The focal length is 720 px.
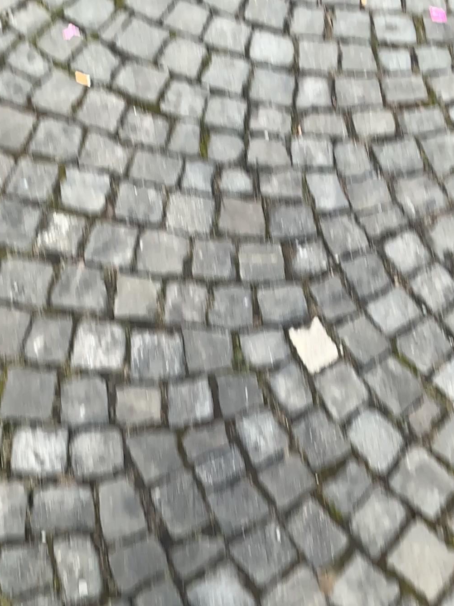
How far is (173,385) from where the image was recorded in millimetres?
1316

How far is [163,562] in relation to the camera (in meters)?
1.19

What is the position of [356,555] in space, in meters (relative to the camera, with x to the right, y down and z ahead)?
(0.22, 0.42, 1.23)

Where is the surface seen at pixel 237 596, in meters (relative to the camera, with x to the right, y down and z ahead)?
(0.02, 0.47, 1.19)

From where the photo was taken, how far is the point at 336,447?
1304 mm

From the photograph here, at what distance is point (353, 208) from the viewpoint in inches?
59.8

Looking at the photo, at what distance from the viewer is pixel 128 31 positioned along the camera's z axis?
163 centimetres

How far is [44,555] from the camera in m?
1.18

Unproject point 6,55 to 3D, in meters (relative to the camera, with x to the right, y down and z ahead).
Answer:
(-0.49, -0.55, 1.58)

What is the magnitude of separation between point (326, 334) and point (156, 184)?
1.52 feet

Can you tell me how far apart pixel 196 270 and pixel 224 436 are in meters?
0.33

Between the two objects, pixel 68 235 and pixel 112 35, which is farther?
pixel 112 35

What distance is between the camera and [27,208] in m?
1.43

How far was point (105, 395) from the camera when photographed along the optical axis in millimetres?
1293

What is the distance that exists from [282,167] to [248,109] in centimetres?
16

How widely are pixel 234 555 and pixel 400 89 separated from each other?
42.9 inches

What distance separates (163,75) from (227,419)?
0.79m

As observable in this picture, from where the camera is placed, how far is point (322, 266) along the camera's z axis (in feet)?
4.76

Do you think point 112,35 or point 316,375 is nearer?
point 316,375

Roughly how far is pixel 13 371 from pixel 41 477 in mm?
196
